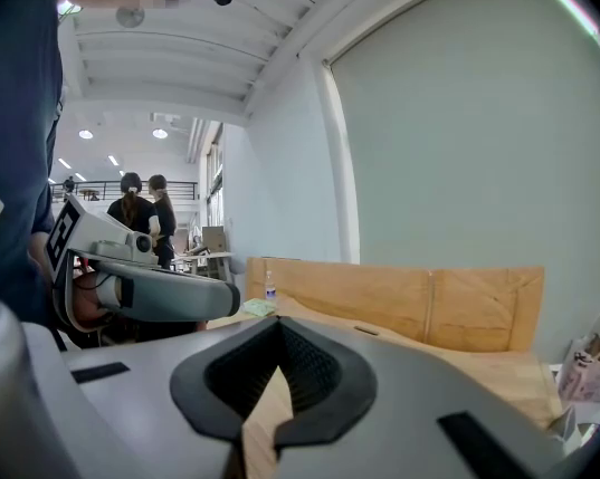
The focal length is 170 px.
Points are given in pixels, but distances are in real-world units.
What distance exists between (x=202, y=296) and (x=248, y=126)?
245.9 centimetres

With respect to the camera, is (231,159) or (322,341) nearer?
(322,341)

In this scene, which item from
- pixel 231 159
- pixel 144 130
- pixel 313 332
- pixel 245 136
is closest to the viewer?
pixel 313 332

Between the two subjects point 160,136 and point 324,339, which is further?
point 160,136

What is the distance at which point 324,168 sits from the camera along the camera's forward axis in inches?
39.30

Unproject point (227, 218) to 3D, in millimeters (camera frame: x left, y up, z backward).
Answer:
(1204, 355, -2640)

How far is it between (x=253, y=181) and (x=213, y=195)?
11.807 ft

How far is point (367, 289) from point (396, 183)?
56.0 centimetres

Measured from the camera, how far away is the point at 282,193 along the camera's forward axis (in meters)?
1.376

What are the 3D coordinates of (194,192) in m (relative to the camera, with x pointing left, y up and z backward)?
(4.226, 1.914, -5.951)

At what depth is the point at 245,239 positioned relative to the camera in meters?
2.044

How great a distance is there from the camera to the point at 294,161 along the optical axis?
1.225 metres

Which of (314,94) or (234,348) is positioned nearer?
(234,348)

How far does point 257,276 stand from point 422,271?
1366 millimetres

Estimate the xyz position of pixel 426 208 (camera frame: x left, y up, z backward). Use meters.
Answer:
(-0.603, 0.145, -0.709)

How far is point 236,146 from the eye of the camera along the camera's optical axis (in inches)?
90.25

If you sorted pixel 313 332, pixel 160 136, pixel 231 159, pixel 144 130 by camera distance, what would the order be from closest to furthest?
pixel 313 332, pixel 231 159, pixel 144 130, pixel 160 136

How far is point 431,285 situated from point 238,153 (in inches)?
102.45

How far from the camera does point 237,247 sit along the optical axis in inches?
89.38

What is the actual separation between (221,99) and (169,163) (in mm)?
5846

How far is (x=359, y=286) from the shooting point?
2.582 ft

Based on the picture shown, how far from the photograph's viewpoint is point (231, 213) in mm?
2461

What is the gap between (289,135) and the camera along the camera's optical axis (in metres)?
1.248
